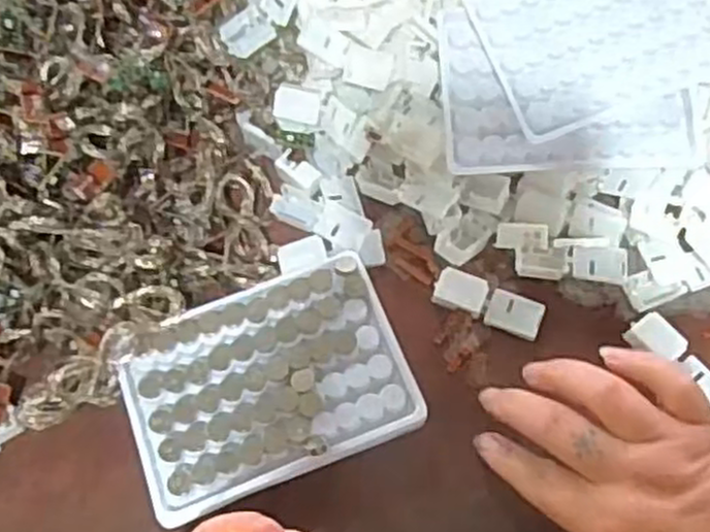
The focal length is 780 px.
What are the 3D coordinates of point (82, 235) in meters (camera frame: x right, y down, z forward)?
(-0.132, -0.015, 0.381)

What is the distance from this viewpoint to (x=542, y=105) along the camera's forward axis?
1.301ft

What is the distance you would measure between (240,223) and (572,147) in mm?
174

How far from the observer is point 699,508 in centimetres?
30.3

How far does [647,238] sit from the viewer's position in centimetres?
39.9

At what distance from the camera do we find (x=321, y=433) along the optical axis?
0.363 meters

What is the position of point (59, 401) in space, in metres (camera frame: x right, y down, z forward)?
(-0.141, 0.065, 0.377)

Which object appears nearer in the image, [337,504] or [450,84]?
[337,504]

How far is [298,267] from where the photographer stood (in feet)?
1.310

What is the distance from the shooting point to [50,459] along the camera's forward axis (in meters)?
0.381

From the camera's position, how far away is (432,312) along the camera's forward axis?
15.84 inches

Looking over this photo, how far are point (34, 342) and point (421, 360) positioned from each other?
0.633 ft

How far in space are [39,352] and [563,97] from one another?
29.4 centimetres

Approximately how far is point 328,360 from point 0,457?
16.6cm

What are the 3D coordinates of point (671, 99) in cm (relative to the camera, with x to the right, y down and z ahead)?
(16.4, -8.6, 40.2)

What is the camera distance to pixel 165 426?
14.55 inches

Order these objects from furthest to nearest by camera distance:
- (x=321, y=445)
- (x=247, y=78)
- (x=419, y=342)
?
(x=247, y=78) → (x=419, y=342) → (x=321, y=445)

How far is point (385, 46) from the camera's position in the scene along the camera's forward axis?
432 millimetres

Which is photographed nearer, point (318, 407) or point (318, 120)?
point (318, 407)

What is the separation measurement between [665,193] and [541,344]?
10.2 cm

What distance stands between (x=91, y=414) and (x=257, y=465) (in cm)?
8.7

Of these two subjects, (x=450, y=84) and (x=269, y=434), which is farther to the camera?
(x=450, y=84)

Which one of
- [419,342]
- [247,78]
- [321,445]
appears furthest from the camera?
[247,78]
